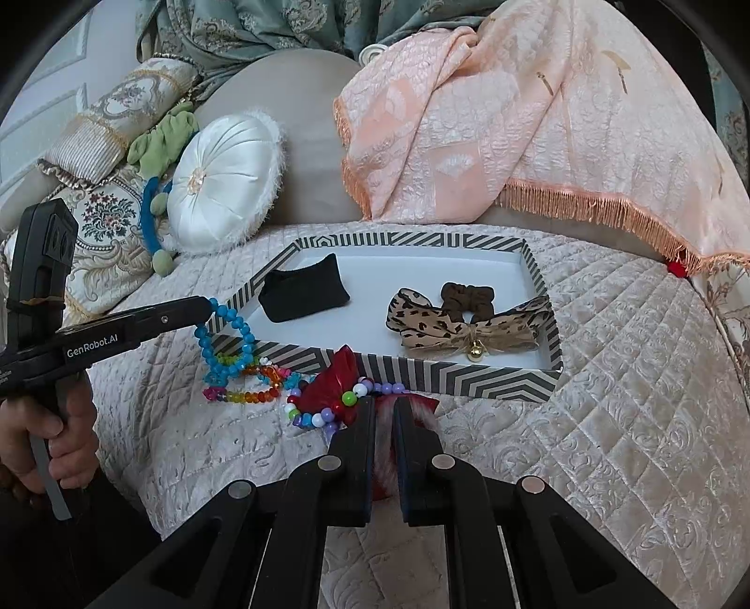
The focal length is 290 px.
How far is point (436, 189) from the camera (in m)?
0.453
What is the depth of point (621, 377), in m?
0.184
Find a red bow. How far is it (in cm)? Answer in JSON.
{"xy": [335, 384], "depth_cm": 19.1}
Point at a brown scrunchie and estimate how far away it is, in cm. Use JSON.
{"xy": [468, 295], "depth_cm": 26.0}
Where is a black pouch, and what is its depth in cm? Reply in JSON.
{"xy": [304, 293], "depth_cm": 29.5}
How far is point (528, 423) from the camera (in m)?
0.177
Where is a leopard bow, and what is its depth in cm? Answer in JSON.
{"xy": [459, 328], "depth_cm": 22.9}
